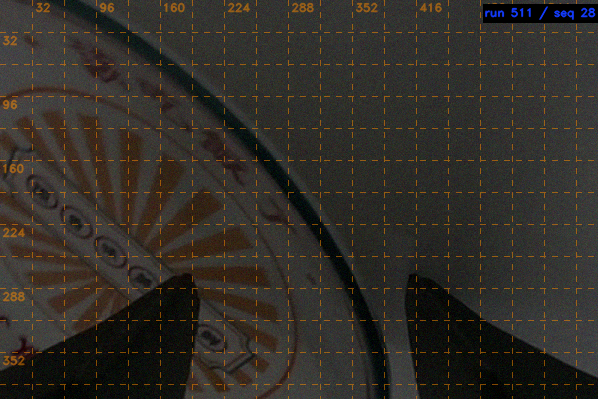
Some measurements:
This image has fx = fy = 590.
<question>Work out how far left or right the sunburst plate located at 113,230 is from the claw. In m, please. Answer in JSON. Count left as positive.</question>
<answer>{"left_m": 0.054}</answer>
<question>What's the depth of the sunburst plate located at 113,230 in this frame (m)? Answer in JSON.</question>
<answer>{"value_m": 0.167}</answer>
